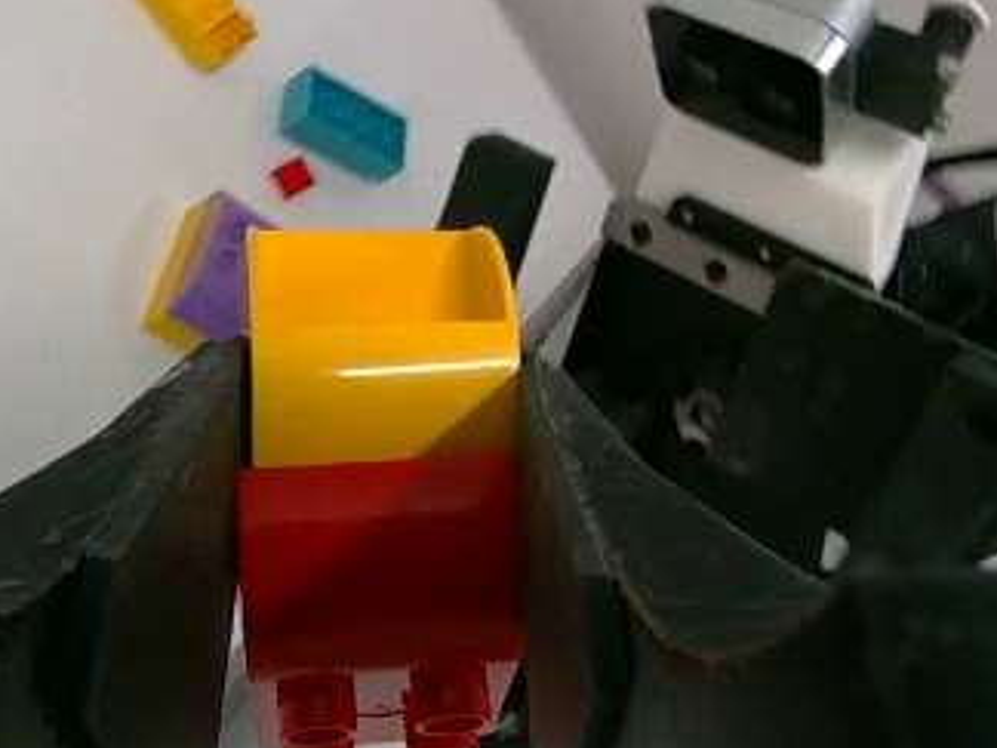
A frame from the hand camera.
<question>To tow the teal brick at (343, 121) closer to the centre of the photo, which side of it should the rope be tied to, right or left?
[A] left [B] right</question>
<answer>[B]</answer>
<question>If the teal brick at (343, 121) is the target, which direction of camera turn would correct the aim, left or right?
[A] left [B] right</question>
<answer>[A]</answer>
